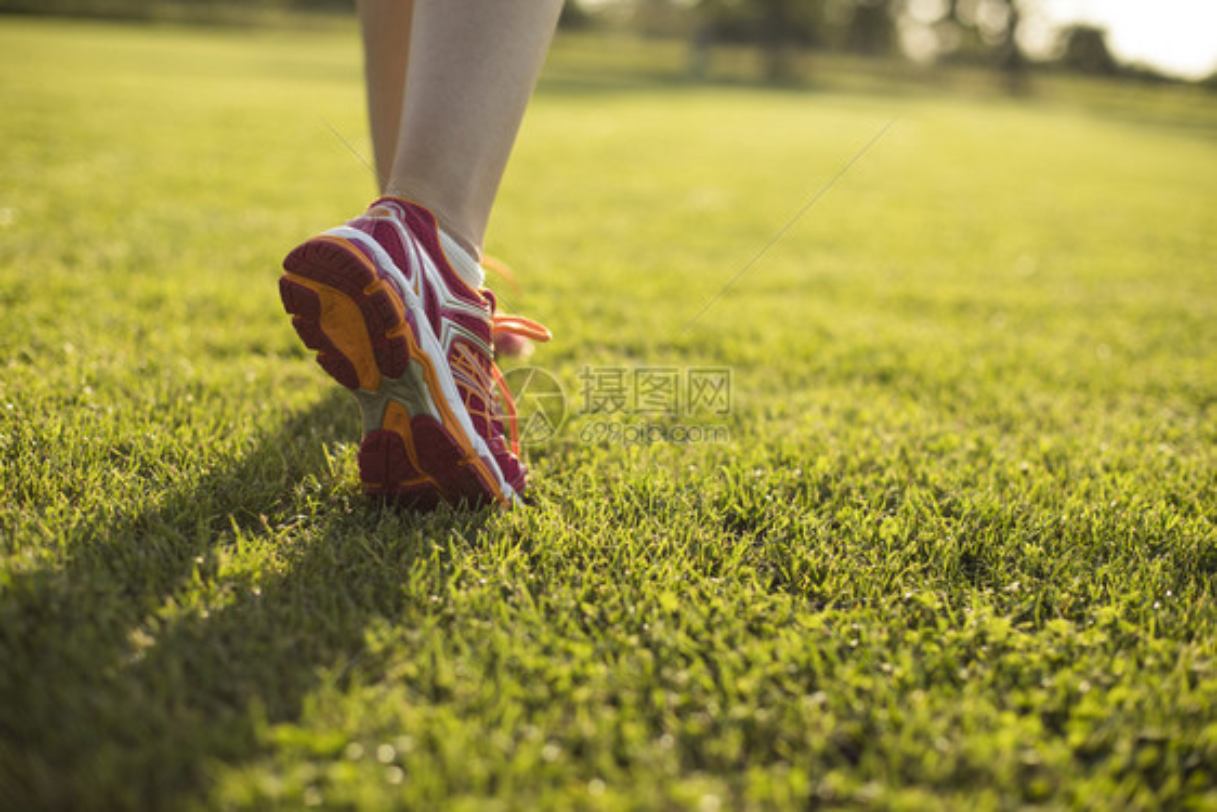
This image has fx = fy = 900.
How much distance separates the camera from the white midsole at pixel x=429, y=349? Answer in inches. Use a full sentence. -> By my estimate, the white midsole at pixel x=429, y=349 is 21.4 inches from the camera.
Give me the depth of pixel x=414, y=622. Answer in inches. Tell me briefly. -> The scene depth at pixel x=414, y=622 is 18.9 inches.
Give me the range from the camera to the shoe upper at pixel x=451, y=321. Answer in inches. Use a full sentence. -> Looking through the camera, the shoe upper at pixel x=451, y=321 is about 22.7 inches away.
